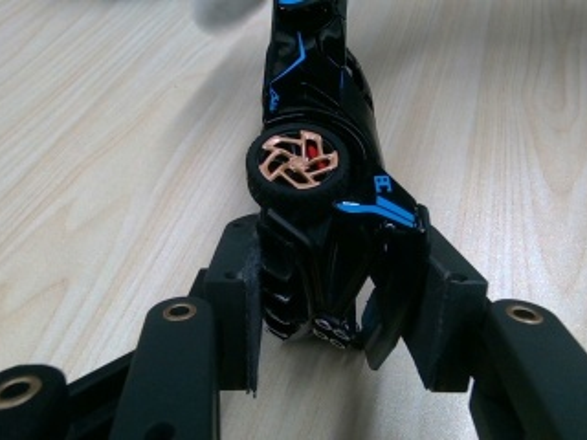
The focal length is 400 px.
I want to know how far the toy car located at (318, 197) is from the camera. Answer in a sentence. The camera is 0.072 m from the toy car located at (318, 197).
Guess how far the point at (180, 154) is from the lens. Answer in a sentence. It's roughly 0.180 m from the lens.
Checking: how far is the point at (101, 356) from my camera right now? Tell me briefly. Close to 0.129 m.
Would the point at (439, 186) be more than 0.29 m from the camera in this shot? No.
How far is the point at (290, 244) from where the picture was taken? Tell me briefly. 0.079 m or so.
